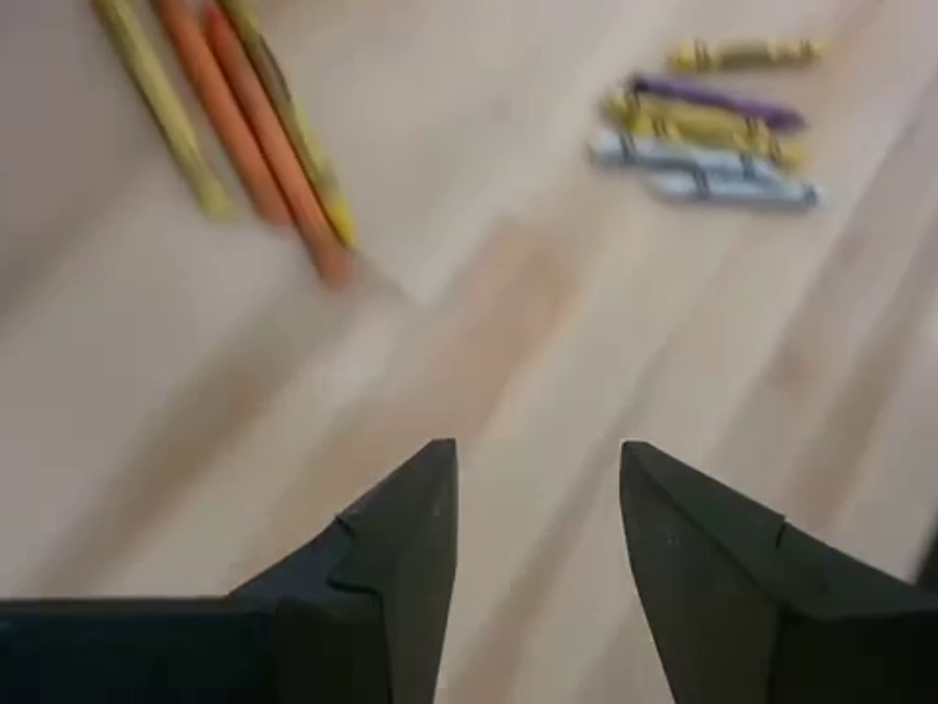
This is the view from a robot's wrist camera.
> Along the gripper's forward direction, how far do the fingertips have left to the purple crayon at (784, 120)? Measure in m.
It's 0.202 meters.
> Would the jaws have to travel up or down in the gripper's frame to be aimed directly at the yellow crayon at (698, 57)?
Move the gripper up.
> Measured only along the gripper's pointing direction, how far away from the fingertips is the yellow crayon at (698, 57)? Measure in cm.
19.1 centimeters along the approach axis.
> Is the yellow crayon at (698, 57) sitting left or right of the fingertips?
right
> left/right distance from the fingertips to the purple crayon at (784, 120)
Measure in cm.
12.2 centimeters to the right.
